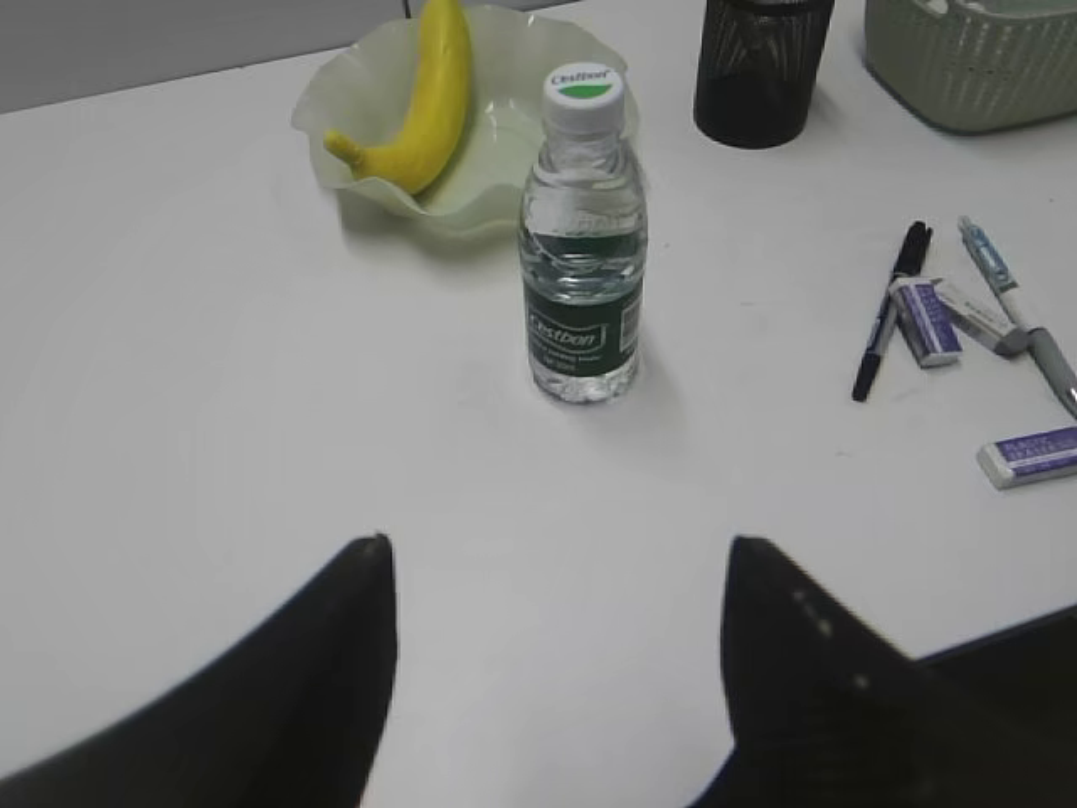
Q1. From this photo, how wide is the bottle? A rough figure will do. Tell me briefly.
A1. 2 inches wide.

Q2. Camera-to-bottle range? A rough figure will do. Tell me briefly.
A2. 14 inches from the camera.

